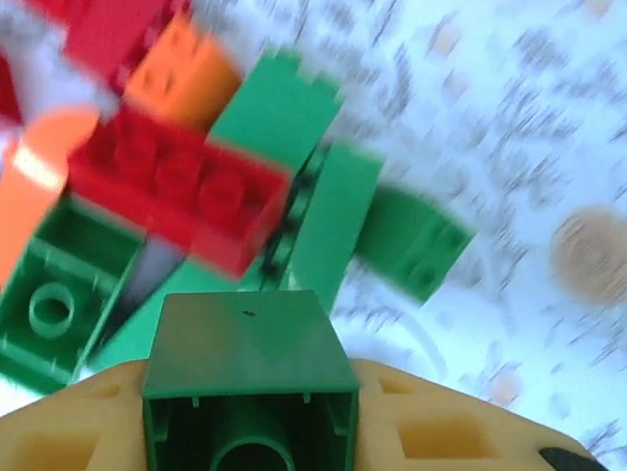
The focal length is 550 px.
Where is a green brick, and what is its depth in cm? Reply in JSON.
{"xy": [412, 244], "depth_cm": 18.5}
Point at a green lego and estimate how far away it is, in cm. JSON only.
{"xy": [251, 381], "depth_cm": 7.4}
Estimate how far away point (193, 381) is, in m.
0.074
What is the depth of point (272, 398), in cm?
8.5
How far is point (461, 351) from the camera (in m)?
0.213
